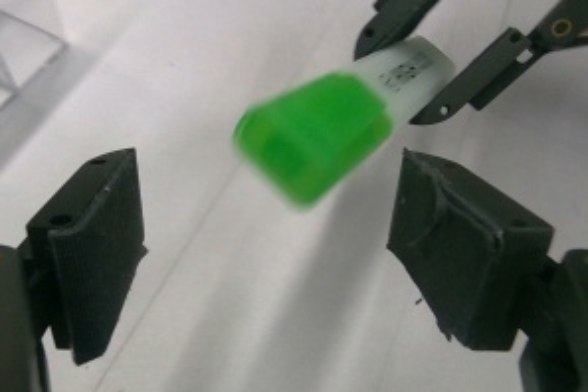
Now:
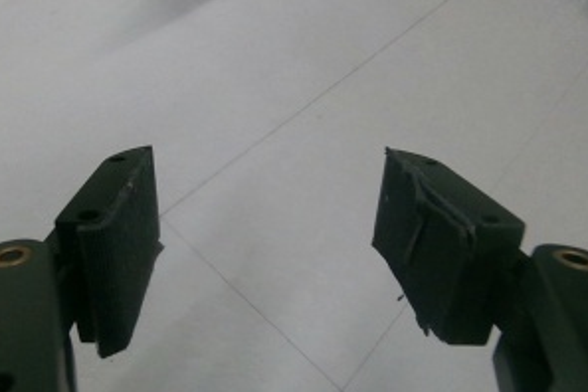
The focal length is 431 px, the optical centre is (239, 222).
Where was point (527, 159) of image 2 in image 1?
[402, 354]
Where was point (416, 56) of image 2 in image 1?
[245, 225]
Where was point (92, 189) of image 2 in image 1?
on the gripper
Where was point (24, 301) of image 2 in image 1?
on the gripper
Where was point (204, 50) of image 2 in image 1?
out of view
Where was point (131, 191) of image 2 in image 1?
on the gripper
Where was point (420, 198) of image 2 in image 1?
on the gripper
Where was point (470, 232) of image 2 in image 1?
on the gripper
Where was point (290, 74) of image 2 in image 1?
hidden
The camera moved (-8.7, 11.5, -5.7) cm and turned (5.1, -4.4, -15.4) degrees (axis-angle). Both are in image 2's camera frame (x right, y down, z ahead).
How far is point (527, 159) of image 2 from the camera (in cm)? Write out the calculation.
Match in image 1: (402, 354)
Lens distortion: small
Corrected for the turn = (402, 354) rotated by (-5.1, 4.4, 15.4) degrees = (398, 448)
Disparity in y = 448 - 159 = 289 px
Pixels from centre = 448 - 222 = 226 px
Depth = (focal length * move down - pixels from centre * move ahead) / disparity = (431 * 11.5 - 226 * (-5.7)) / 289 = (4956.5 - (-1288.2)) / 289 = 6244.7 / 289 = 21.6 cm
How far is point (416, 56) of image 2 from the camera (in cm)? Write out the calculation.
Match in image 1: (245, 225)
Lens distortion: small
Corrected for the turn = (245, 225) rotated by (-5.1, 4.4, 15.4) degrees = (272, 269)
Disparity in y = 269 - 56 = 213 px
Pixels from centre = 269 - 222 = 47 px
Depth = (focal length * move down - pixels from centre * move ahead) / disparity = (431 * 11.5 - 47 * (-5.7)) / 213 = (4956.5 - (-267.9)) / 213 = 5224.4 / 213 = 24.5 cm
